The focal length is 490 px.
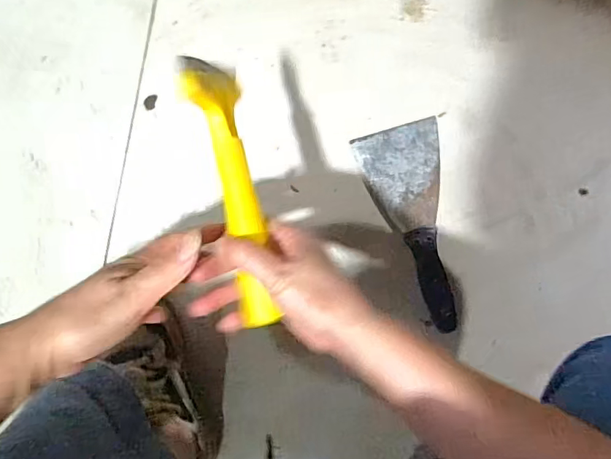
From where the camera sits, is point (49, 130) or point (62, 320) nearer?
point (62, 320)

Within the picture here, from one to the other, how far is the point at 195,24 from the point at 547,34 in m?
0.38

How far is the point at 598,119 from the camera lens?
21.50 inches

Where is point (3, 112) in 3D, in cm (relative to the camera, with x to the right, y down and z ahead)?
(-33.4, -12.9, 54.0)

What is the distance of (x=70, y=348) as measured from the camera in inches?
11.31

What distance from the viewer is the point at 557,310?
58.0 centimetres

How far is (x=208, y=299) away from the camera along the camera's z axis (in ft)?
1.22

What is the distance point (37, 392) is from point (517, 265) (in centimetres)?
51.0

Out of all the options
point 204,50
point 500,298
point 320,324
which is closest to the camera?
point 320,324

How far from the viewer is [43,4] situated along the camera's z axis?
51.8cm

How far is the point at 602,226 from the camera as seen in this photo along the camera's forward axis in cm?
56.7

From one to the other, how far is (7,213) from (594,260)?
68.6 centimetres

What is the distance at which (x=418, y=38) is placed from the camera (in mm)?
527

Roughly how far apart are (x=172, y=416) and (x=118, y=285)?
0.25 meters

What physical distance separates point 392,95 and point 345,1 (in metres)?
0.11

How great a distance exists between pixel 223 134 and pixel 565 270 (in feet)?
1.47

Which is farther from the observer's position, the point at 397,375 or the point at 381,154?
the point at 381,154

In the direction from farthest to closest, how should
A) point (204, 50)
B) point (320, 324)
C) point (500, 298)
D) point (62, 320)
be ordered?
point (500, 298) > point (204, 50) > point (320, 324) > point (62, 320)

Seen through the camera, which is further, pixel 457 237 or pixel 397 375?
pixel 457 237

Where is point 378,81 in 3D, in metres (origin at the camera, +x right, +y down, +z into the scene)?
(0.080, -0.162, 0.535)

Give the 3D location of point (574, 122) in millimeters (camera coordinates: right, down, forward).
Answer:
(302, -120, 548)

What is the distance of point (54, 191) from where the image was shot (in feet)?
1.83

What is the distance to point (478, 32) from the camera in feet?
1.73
